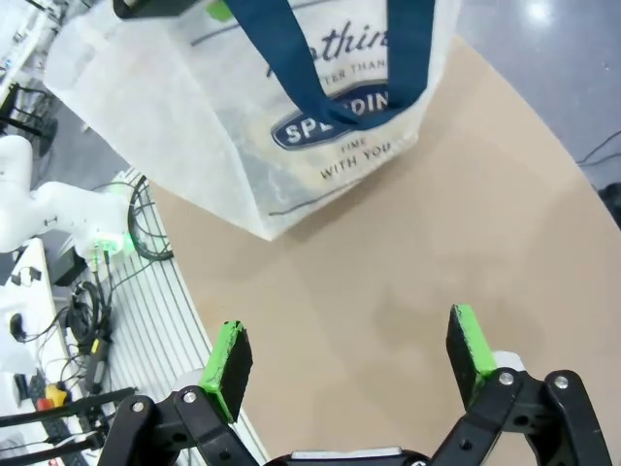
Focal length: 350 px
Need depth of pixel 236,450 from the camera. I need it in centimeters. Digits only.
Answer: 7.0
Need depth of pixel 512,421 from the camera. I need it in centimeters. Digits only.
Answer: 7.6
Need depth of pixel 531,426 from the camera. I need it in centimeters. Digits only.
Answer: 7.5
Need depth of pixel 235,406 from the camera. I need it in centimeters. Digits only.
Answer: 10.4
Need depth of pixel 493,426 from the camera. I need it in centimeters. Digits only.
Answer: 6.4
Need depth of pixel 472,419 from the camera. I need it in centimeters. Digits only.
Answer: 6.8
